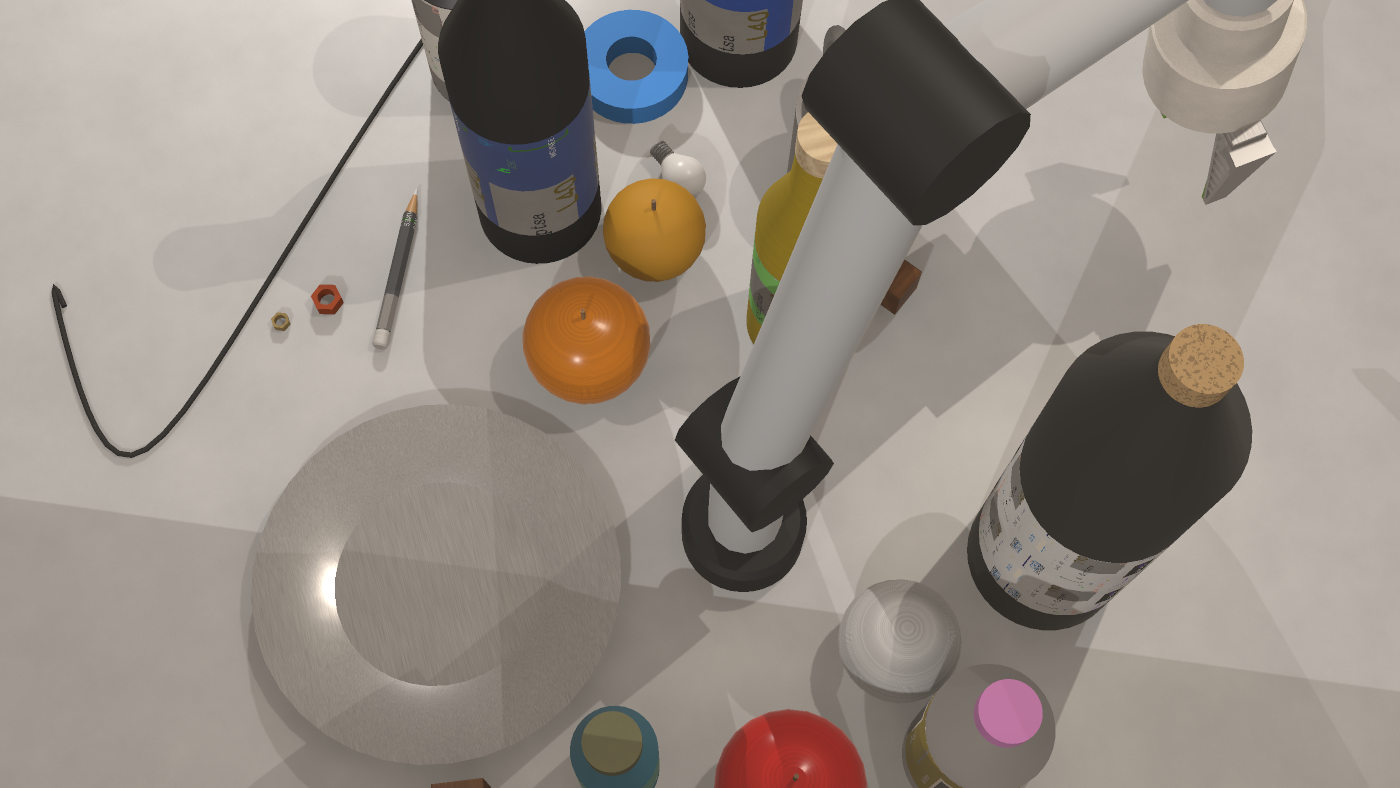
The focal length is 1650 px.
Q: Looking at this photo, what's the depth of the bottle located at [615, 750]?
A: It's about 81.1 centimeters away.
Q: depth check: the pencil located at [396, 275] vs the surface at [900, 653], which is farther
A: It would be the pencil located at [396, 275].
Q: Work out how far the surface at [900, 653] is from the bottle located at [615, 750].
A: Estimated: 16.1 centimeters.
Q: Estimate the distance from the camera to the surface at [987, 628].
A: It's about 93.3 centimeters away.
Q: Between the surface at [745, 79] and the surface at [1142, 358], which is further from where the shot was taken?
A: The surface at [745, 79], it's more distant.
Q: Seen from the camera, which is farther off, the surface at [1025, 705] or the surface at [590, 627]?
A: I'd go with the surface at [590, 627].
Q: How far does the surface at [1327, 3] lie from the point of view of this shot?
A: Looks like 107.9 centimeters.
